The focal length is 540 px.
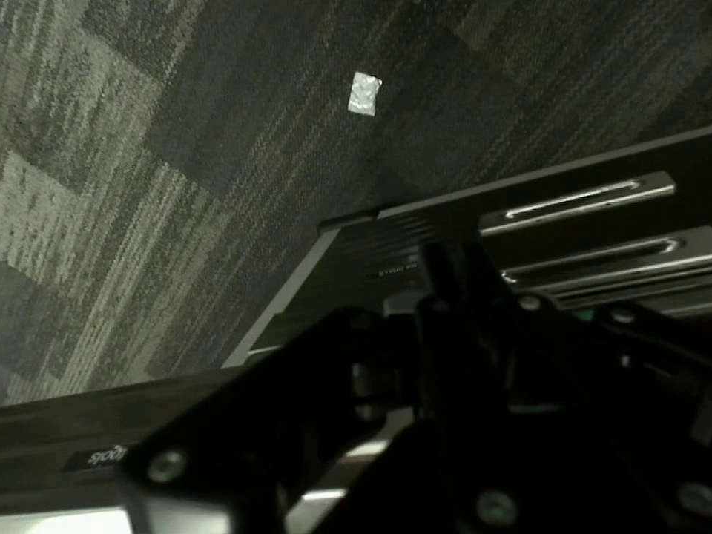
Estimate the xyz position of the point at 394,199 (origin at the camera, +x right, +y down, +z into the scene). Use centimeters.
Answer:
(6.8, -11.7, 94.8)

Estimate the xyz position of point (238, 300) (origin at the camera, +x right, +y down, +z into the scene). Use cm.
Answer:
(-24.2, 6.8, 113.2)

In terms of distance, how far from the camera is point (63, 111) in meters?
1.068

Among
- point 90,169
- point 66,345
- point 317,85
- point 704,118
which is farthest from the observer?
point 66,345

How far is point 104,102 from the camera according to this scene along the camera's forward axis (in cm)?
103.6

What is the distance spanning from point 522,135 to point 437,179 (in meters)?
0.153

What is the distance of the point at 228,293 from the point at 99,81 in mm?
460

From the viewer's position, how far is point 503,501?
6.8 cm

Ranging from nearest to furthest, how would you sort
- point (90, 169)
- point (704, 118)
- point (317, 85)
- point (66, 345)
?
point (704, 118) → point (317, 85) → point (90, 169) → point (66, 345)

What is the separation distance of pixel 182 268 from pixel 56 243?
0.996 feet

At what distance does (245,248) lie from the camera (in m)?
1.076

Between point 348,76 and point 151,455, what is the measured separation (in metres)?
0.870

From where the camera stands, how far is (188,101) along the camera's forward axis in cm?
98.5

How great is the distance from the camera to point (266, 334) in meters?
0.543

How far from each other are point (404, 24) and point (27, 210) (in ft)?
2.926

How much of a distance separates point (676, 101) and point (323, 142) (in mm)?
546

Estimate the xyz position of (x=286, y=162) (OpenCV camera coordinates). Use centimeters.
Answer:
(-12.3, -18.6, 97.9)

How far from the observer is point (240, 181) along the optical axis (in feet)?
3.348

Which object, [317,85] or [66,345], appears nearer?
[317,85]

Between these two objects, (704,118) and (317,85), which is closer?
(704,118)

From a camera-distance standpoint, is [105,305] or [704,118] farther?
[105,305]

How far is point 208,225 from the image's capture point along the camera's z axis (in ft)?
3.540

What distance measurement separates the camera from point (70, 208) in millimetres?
1160
